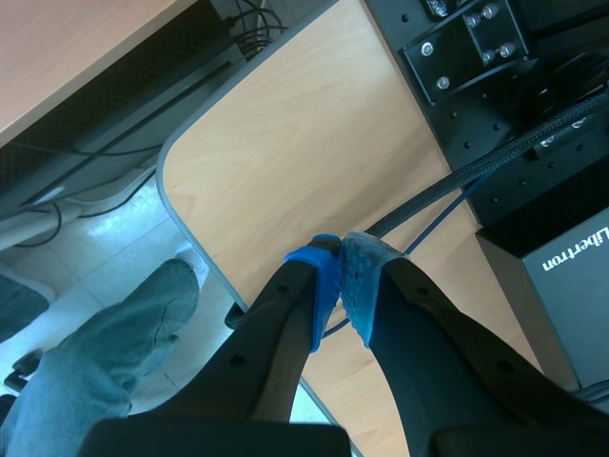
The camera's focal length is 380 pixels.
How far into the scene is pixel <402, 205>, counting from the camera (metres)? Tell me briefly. Pixel <402, 205> has a depth from the camera of 0.330 metres.
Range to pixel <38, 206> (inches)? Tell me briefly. Measured from the camera, pixel <38, 206> is 26.3 inches away.
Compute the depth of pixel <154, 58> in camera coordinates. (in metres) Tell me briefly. Pixel <154, 58> is at a depth of 0.441 metres.
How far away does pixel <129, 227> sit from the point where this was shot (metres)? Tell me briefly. Along the camera's viewing axis, pixel <129, 227> is 1.097 metres out.
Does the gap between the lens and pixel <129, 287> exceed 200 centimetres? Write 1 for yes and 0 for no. 0
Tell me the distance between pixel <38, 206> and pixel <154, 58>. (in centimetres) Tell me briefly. The real-world distance between pixel <38, 206> and pixel <154, 58> is approximately 40.9 centimetres.
